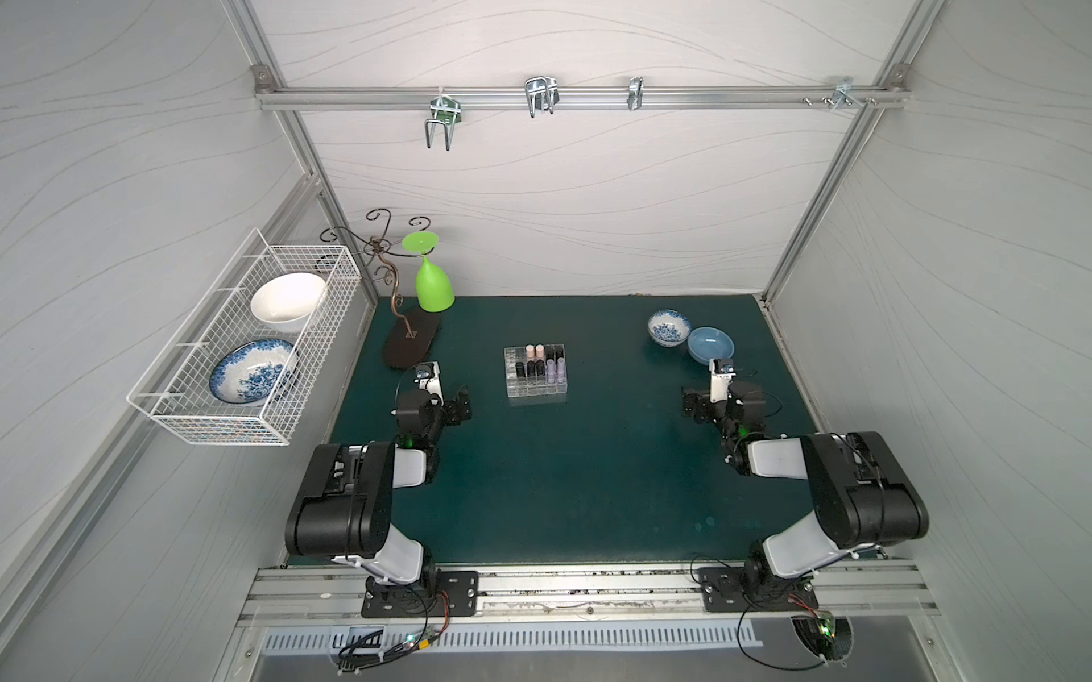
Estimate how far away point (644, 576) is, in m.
0.782
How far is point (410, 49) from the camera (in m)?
0.780
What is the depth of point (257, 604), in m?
0.739
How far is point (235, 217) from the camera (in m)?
0.732
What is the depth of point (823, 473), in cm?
49.6
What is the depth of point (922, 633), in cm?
71.8
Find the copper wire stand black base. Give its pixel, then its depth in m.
(405, 346), 1.104 m
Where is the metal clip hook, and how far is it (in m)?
(634, 99), 0.799 m
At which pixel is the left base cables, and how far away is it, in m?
(350, 662), 0.683 m
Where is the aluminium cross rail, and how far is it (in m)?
(570, 97), 0.807 m
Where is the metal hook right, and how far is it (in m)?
(842, 94), 0.787 m
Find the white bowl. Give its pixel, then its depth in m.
(288, 308), 0.719 m
